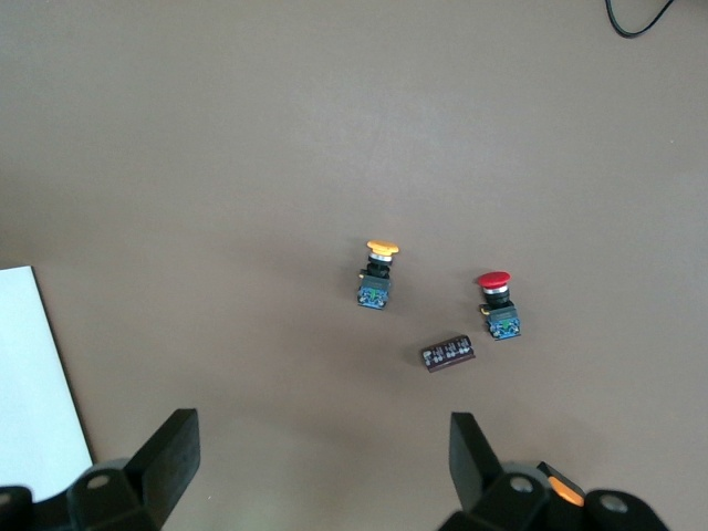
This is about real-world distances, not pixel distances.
distance from point (659,247) to point (451,284): 25.4 cm
point (513,115) to point (533,412) dist: 37.7 cm
d(point (649,311), point (212,237)): 55.9 cm
point (238,164) z distance from camera: 53.5 cm
